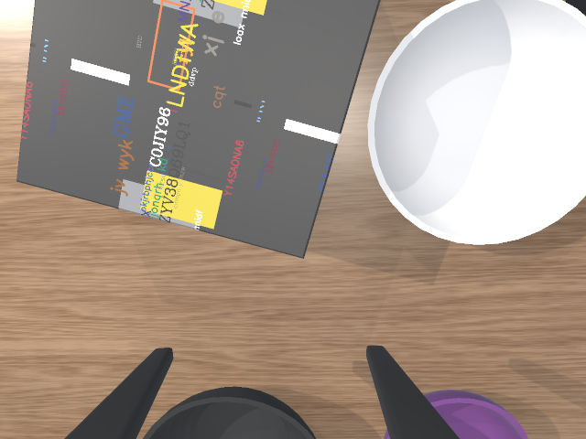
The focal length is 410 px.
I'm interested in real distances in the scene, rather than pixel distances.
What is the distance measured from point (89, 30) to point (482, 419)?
0.278m

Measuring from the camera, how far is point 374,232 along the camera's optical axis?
0.224 meters

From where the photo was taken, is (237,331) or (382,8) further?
(237,331)

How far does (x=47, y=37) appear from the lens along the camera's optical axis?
0.145 metres

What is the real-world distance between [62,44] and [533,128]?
208mm

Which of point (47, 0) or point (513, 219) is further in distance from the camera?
point (513, 219)

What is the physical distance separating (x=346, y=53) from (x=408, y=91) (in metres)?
0.066

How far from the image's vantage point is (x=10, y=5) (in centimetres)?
20.1

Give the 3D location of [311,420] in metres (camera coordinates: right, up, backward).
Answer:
(0.012, -0.124, -0.255)

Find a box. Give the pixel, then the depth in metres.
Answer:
(194, 109), 0.150 metres

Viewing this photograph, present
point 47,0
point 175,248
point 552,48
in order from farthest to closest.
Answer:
point 175,248, point 552,48, point 47,0

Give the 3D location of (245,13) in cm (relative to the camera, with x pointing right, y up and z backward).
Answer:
(-1.6, 7.0, -14.1)

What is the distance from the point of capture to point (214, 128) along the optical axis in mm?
151

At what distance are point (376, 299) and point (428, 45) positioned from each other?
13.3 cm

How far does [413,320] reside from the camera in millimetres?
236

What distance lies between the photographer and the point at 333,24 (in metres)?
0.141

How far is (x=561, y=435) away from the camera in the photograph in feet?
0.825

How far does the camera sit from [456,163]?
0.209 metres

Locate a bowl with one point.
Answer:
[484, 120]
